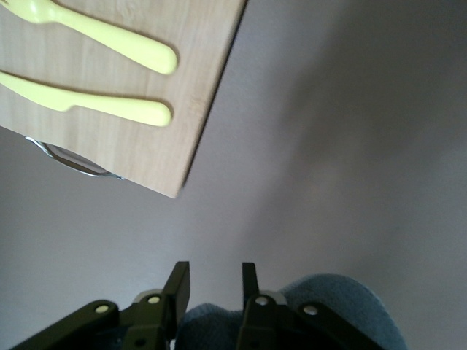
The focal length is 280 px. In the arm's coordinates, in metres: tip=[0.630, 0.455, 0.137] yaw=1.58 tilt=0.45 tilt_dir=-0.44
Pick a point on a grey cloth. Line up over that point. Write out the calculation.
Grey cloth: pixel (209, 327)
Spot straight below the gripper: (251, 168)
Gap right in the image: about 0.009 m (measured in the arm's xy plane; from this camera angle, the point appears left of the landing spot)
Gap up in the image: about 0.021 m (measured in the arm's xy plane; from this camera angle, the point appears below the landing spot)
Image right, in the arm's axes = (cos(yaw), sin(yaw)) = (cos(1.58), sin(1.58)) = (-0.009, 1.000)
Image up, in the arm's axes = (-sin(yaw), cos(yaw)) = (-1.000, -0.009)
Move = gap right * image right + gap up * image up = 0.009 * (-0.009, 1.000) + 0.021 * (-1.000, -0.009) = (-0.021, 0.009) m
New position = tip + move = (0.630, 0.455) + (-0.021, 0.009) = (0.609, 0.464) m
Length of the move = sqrt((-0.021)^2 + 0.009^2) = 0.023 m
Lined up before moving (within 0.02 m)? 0.023 >= 0.02, so no
